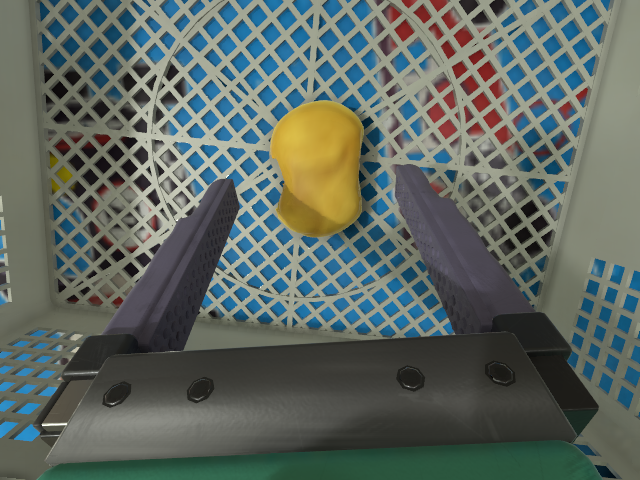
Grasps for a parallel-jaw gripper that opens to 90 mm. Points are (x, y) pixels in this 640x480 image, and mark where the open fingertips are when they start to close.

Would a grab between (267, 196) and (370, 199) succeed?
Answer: Yes

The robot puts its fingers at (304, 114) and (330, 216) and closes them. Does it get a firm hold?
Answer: No

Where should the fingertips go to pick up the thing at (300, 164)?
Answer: [[259, 170], [373, 172]]

